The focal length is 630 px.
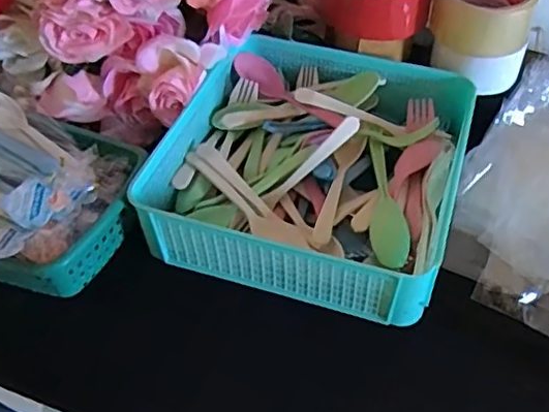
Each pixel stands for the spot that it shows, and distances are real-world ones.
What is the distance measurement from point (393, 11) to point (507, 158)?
0.177 metres

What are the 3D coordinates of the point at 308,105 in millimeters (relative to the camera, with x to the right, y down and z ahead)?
(33, -97, 598)

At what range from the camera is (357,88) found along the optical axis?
599mm

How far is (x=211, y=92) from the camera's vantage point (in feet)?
1.975

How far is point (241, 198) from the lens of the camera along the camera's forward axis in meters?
0.546

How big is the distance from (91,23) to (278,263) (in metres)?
0.265

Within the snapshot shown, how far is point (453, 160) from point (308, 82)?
177mm

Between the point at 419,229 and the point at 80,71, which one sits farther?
the point at 80,71

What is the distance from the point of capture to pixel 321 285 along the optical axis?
49.0cm

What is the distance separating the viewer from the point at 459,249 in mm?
537

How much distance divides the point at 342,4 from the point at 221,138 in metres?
0.173

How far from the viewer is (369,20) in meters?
0.590

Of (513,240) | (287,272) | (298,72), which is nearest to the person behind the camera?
(287,272)

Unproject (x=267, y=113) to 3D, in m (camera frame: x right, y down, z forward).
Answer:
(-0.007, -0.090, 0.604)

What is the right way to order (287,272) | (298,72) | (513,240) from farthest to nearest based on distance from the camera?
(298,72), (513,240), (287,272)

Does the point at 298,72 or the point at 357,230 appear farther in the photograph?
the point at 298,72

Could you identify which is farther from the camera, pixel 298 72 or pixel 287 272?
pixel 298 72

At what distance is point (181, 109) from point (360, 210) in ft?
0.613

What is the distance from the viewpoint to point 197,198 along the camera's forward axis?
56.5 cm

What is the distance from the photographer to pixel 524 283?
0.514m

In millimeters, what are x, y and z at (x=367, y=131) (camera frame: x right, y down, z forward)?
(88, -71, 585)

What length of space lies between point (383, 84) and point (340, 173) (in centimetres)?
11.7

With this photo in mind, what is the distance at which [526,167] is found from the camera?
58.0 centimetres
